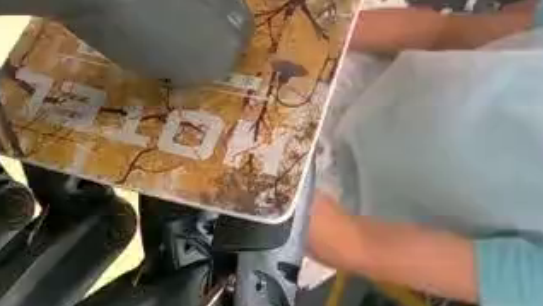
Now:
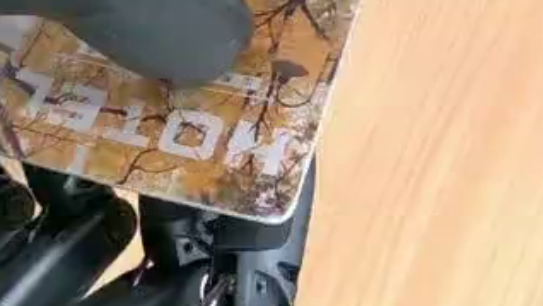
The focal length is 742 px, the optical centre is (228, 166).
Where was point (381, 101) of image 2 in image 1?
out of view
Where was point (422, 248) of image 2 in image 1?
out of view
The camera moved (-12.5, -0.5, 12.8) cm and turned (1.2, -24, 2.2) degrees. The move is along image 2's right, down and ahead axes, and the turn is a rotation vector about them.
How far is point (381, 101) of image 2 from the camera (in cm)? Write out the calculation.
In image 1: out of view, so can't triangulate
Estimated depth ≈ 32.4 cm
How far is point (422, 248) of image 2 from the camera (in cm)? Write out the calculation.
In image 1: out of view, so can't triangulate
Estimated depth ≈ 33.5 cm
